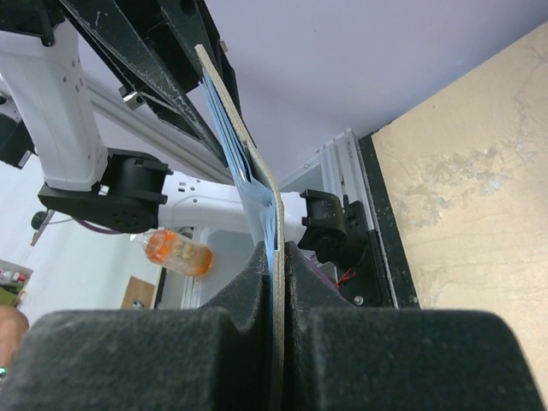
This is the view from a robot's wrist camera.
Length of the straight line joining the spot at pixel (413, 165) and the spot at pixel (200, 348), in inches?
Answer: 23.6 in
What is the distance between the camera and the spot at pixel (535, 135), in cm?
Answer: 45.0 cm
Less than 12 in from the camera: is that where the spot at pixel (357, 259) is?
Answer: no
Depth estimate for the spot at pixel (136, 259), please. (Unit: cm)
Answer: 271.3 cm
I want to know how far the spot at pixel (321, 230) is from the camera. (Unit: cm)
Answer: 46.8 cm
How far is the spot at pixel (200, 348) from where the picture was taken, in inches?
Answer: 1.3 in
